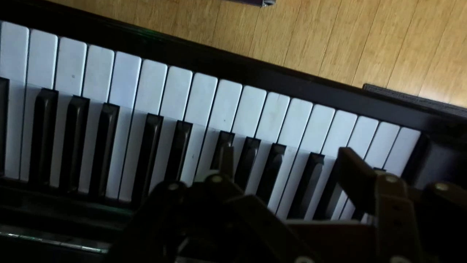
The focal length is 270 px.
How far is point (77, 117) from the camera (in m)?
0.241
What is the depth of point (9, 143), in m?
0.254
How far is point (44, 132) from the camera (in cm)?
24.4
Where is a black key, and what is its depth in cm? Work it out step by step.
Pixel: (78, 106)
Edge pixels: (66, 192), (79, 96)
Span in pixels = √((79 − 66)² + (192 − 96)²) = 97 px
Real span ≈ 9.4 cm
Depth = focal length × real span / span in pixels = 270 × 9.4 / 97 = 26.2 cm
